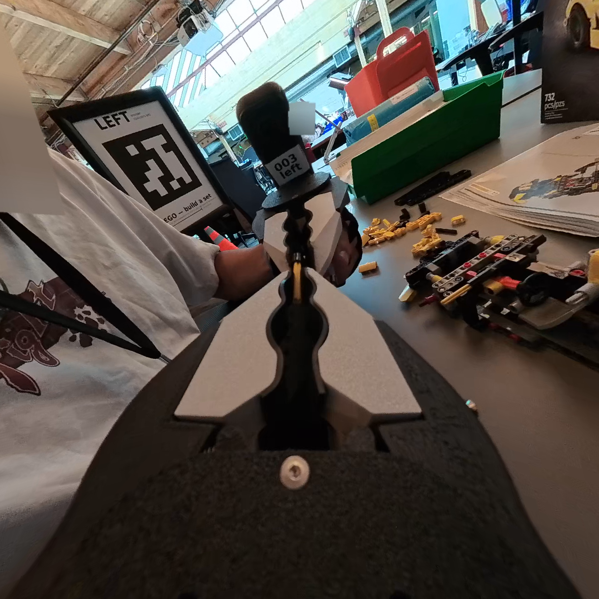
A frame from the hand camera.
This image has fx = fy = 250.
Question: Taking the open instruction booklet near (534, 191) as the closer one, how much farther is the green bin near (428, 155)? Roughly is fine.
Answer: 195 mm

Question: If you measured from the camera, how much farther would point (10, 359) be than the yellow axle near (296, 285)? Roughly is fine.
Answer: 52 mm

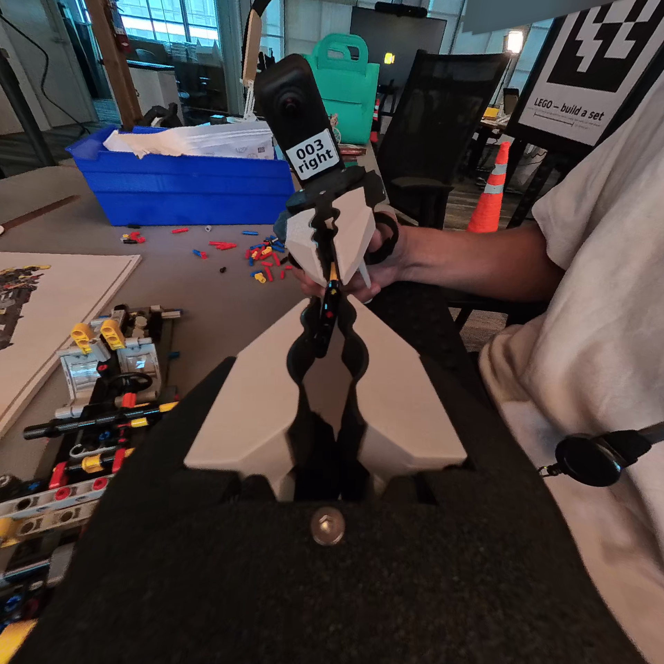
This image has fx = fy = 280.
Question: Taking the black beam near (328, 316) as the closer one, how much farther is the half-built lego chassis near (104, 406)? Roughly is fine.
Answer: 38 mm

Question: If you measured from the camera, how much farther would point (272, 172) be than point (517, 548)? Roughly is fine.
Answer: 377 mm

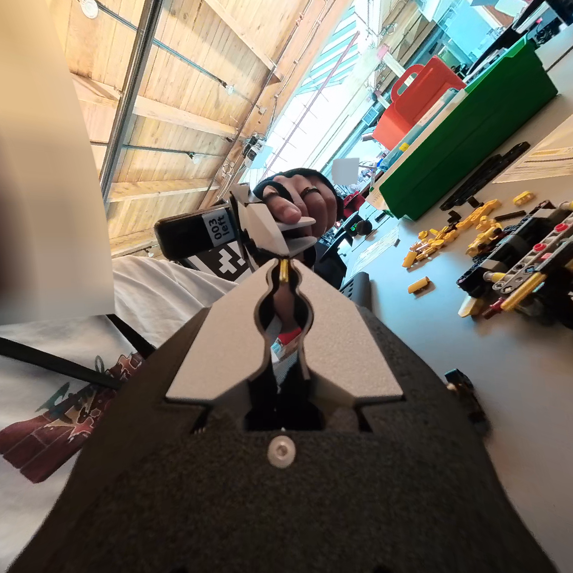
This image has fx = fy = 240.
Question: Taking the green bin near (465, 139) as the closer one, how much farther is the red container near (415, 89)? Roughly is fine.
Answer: 688 mm

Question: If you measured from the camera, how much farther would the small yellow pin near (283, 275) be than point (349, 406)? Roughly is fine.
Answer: 74 mm

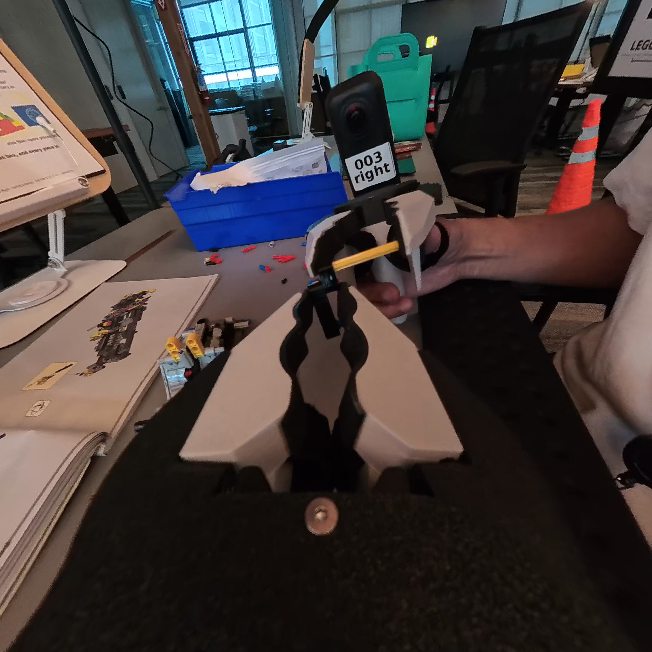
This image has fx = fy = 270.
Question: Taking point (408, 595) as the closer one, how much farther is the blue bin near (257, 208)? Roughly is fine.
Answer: 417 mm

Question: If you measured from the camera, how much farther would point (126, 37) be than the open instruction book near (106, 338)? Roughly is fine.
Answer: 3622 mm

